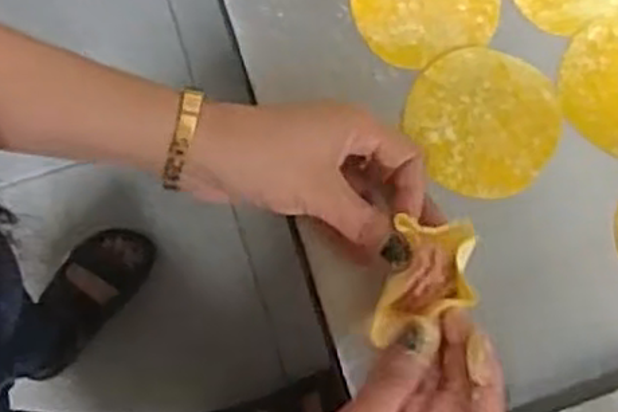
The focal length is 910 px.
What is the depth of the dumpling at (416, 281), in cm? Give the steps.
Edges: (397, 214), (397, 338)
Actual span ~ 5.8 cm
Span in pixels = 338 - 214 = 124 px
Distance from the camera = focal length * actual span / span in pixels = 910 * 5.8 / 124 = 42.6 cm
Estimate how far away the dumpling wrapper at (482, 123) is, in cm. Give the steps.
Edges: (401, 122), (562, 122)
Actual span ~ 8.9 cm
Span in pixels = 562 - 401 = 161 px
Distance from the camera = focal length * actual span / span in pixels = 910 * 8.9 / 161 = 50.3 cm
